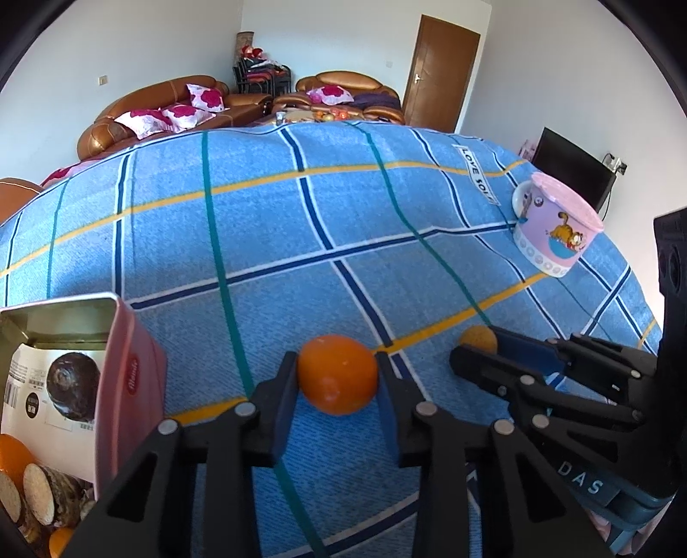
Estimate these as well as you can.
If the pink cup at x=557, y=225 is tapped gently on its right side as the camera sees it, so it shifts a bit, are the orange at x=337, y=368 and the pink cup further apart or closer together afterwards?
closer together
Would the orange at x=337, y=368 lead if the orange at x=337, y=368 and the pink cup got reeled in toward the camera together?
yes
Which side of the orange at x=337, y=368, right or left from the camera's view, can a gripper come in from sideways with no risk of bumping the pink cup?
left
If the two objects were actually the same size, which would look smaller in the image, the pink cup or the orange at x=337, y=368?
the pink cup
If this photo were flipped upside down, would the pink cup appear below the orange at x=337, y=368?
yes
